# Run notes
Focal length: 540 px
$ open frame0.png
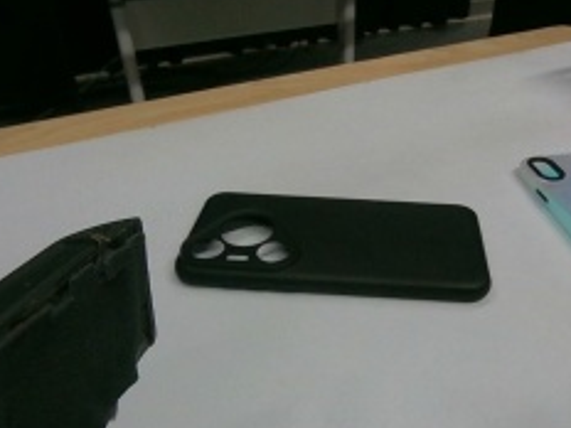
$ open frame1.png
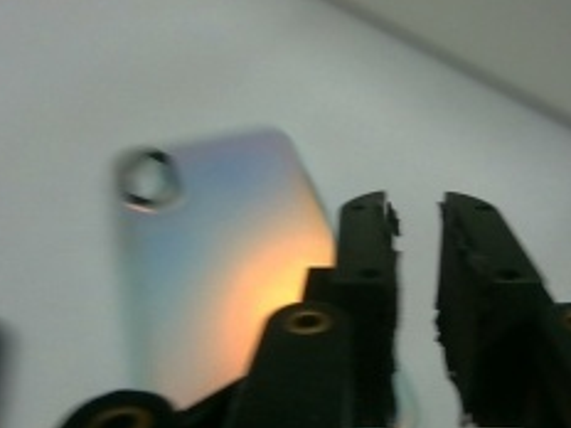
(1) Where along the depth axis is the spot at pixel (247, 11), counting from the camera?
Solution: About 33.8 centimeters
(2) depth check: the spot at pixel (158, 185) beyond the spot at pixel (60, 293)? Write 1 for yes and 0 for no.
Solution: 1
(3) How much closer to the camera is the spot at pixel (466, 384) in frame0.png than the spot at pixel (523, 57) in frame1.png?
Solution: 3.7 centimeters
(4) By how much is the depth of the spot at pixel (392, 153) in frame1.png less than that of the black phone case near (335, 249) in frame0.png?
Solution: 3.9 centimeters
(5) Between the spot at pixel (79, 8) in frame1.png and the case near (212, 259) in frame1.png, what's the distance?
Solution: About 20.9 centimeters
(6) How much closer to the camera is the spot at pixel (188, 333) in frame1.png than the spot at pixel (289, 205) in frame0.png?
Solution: 13.5 centimeters
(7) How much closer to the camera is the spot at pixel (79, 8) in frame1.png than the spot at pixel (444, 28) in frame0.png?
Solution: 218.7 centimeters
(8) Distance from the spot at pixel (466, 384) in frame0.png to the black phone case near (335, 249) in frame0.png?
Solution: About 9.9 centimeters
